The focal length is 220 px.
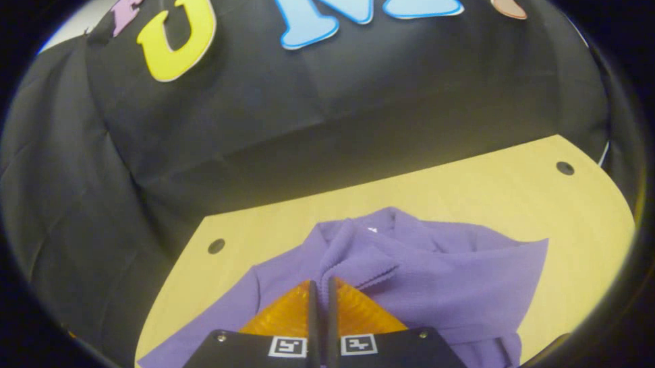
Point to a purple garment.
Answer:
(428, 273)

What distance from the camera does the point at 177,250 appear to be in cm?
77.1

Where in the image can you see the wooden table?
[562, 205]

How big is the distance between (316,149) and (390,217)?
21.8cm

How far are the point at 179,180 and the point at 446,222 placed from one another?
713 mm

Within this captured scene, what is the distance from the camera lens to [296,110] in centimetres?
40.5

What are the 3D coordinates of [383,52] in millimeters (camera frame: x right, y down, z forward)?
(101, -262, 308)

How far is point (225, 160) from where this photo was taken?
49.7 cm

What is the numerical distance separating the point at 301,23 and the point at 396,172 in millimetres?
406

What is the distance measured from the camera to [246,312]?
0.241 m

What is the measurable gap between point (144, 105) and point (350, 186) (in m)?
0.644

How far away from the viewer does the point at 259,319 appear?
8.5cm

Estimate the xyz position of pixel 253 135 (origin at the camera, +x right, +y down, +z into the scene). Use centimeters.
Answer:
(-16.3, -12.3, 44.8)

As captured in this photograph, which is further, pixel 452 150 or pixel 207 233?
pixel 207 233

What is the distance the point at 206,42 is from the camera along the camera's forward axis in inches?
12.58

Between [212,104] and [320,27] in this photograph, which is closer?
[320,27]

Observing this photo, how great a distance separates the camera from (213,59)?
1.148ft

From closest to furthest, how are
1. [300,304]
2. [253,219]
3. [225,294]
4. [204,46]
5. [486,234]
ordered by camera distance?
[300,304] → [486,234] → [225,294] → [204,46] → [253,219]

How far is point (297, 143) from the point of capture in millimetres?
447
